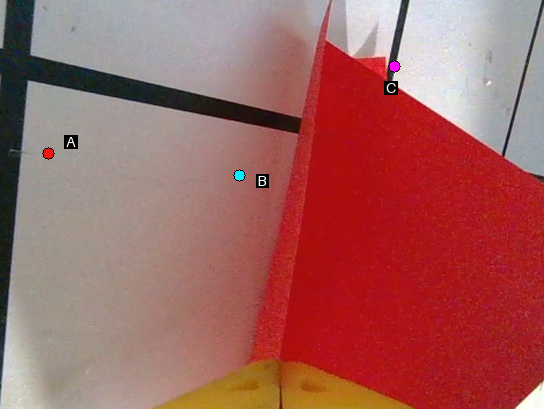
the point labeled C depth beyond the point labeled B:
3.0 centimetres.
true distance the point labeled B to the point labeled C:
6.4 centimetres.
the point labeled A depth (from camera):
7.8 centimetres.
